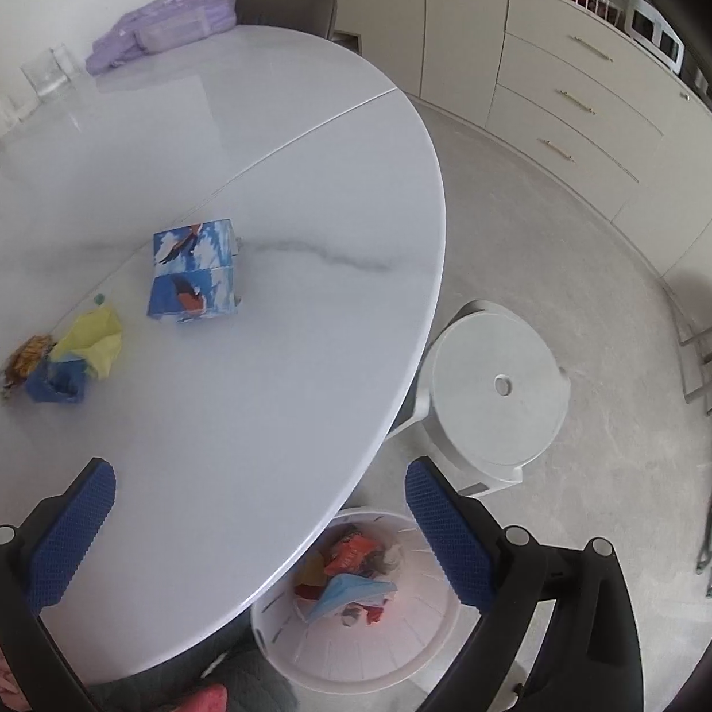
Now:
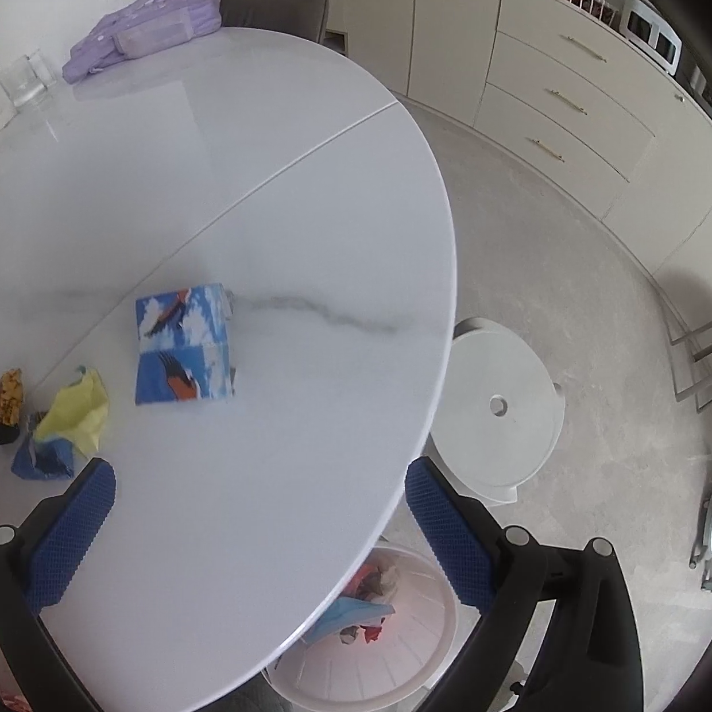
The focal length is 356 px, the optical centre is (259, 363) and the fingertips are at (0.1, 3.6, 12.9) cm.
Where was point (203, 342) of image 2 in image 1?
[211, 266]
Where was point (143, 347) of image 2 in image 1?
[158, 272]
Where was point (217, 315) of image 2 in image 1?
[225, 244]
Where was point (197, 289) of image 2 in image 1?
[208, 223]
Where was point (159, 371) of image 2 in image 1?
[171, 289]
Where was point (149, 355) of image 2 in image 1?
[162, 277]
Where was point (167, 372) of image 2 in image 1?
[178, 290]
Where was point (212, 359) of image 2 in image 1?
[218, 279]
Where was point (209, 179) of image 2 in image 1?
[222, 153]
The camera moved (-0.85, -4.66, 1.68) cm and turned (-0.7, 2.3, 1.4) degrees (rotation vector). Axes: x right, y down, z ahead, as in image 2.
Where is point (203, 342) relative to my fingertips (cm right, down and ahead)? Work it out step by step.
In image 1: (211, 266)
Lens distortion: small
Corrected for the turn = (211, 266) rotated by (0.7, -2.3, -1.4) degrees = (194, 262)
Shift in y = 262 − 342 = -80 px
Pixels from centre = 262 − 363 = -101 px
Depth = (focal length × move down − pixels from centre × move ahead) ÷ shift = (356 × (-4.66) − (-101) × 1.68) ÷ (-80) = (-1658.96 − (-169.68)) ÷ (-80) = -1489.28 ÷ (-80) = 18.6 cm
Right of the camera = (x − centre x) × depth ÷ focal length = (203 − 259) × 18.6 ÷ 356 = -2.9 cm
Down from the camera = (y − centre y) × depth ÷ focal length = (342 − 363) × 18.6 ÷ 356 = -1.1 cm
Offset = (right, down, depth) − fingertips = (-2.9, -1.1, 18.6) − (0.1, 3.6, 12.9) = (-3.0, -4.7, 5.7) cm
If I closed now, would that point be between the fingertips? no
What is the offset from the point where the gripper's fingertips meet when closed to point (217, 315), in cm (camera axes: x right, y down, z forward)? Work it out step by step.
In image 1: (225, 244)
Lens distortion: too large to triangulate
Estimated depth ≈ 17.8 cm
Right of the camera = (x − centre x) × depth ÷ focal length = (217 − 259) × 17.8 ÷ 356 = -2.1 cm
Down from the camera = (y − centre y) × depth ÷ focal length = (315 − 363) × 17.8 ÷ 356 = -2.4 cm
Offset = (right, down, depth) − fingertips = (-2.1, -2.4, 17.8) − (0.1, 3.6, 12.9) = (-2.2, -6.0, 4.9) cm
If I closed now, would that point be between the fingertips? no
